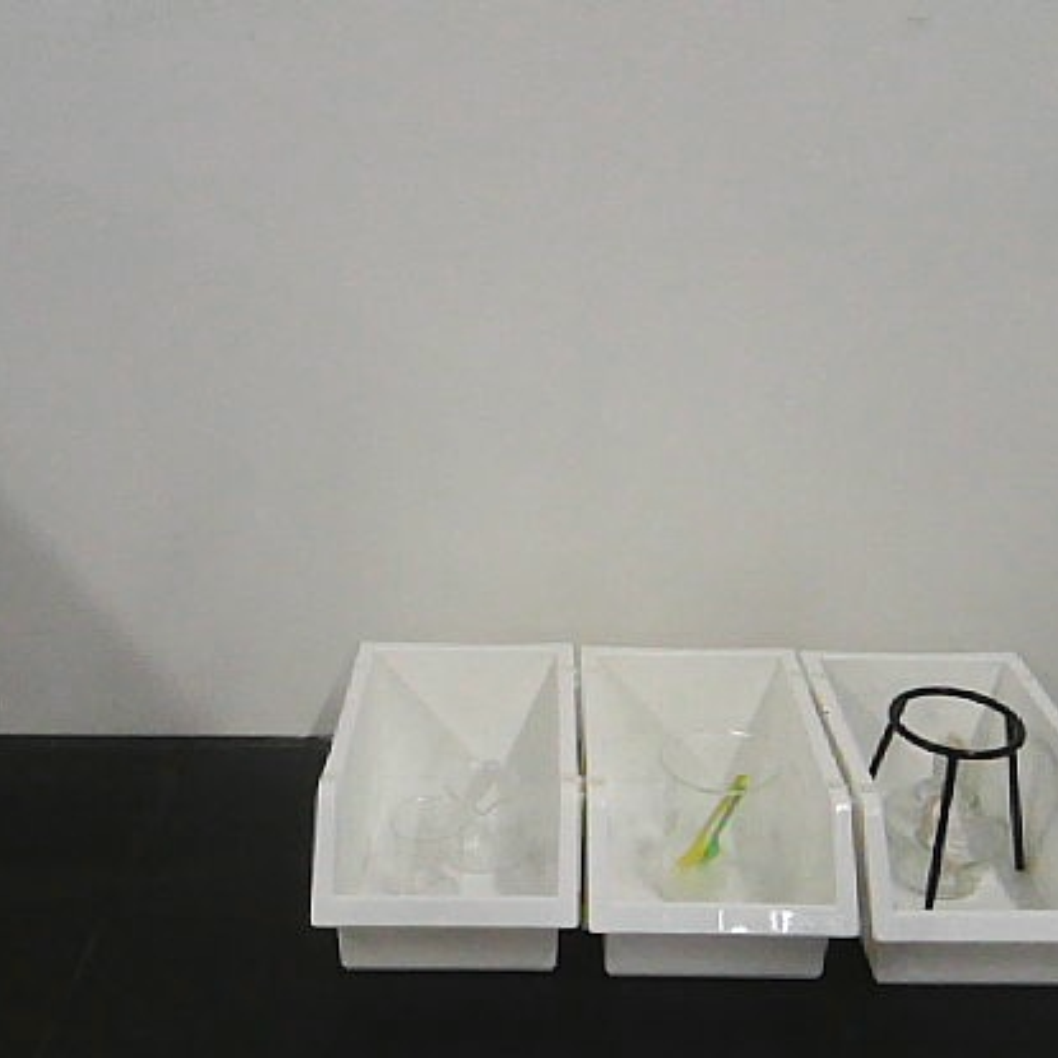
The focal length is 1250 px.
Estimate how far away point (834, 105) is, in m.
0.810
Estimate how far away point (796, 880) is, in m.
0.827
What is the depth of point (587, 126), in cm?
81.4
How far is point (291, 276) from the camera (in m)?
0.854
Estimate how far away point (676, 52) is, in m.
0.798
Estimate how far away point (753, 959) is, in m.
0.746
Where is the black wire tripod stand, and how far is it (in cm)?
(891, 730), 88.8 cm
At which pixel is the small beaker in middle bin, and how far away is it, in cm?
(697, 766), 90.3 cm
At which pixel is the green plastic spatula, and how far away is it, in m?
(710, 842), 0.822 m
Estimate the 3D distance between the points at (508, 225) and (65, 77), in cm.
29.9
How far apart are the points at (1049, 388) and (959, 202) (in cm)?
15.0
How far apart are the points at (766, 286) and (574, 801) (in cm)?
37.7
